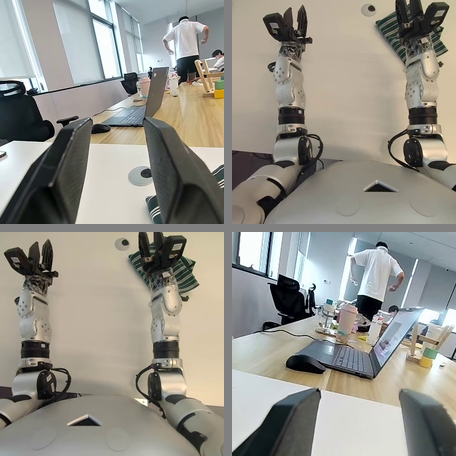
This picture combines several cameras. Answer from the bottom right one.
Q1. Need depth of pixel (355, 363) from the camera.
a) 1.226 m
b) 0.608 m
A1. b

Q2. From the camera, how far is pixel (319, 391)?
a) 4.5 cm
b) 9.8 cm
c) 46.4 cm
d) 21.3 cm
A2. b

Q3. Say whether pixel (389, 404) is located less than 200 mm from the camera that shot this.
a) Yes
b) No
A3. b

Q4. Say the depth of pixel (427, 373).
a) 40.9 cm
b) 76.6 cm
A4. b

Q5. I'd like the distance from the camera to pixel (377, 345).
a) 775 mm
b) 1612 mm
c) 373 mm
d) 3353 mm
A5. a

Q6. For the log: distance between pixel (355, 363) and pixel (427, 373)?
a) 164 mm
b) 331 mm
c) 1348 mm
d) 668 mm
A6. b

